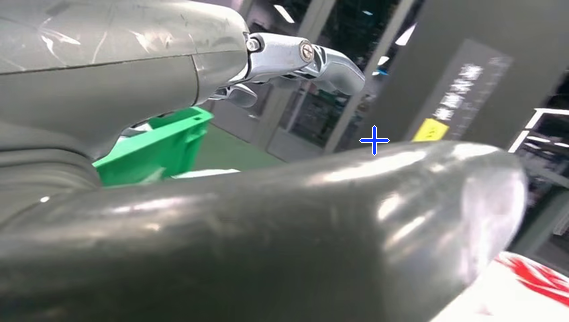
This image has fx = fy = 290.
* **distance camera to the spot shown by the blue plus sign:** 33.2 centimetres
